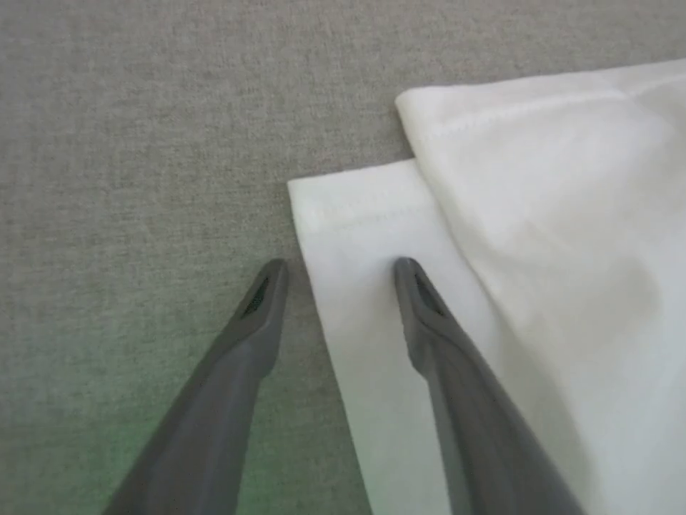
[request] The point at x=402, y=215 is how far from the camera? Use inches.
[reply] 4.8
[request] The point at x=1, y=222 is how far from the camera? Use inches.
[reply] 3.6
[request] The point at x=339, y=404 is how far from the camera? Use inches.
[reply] 3.9
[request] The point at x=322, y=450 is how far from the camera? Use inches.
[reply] 3.8
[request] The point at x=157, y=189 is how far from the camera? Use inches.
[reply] 3.9
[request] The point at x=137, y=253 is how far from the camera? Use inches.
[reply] 3.8
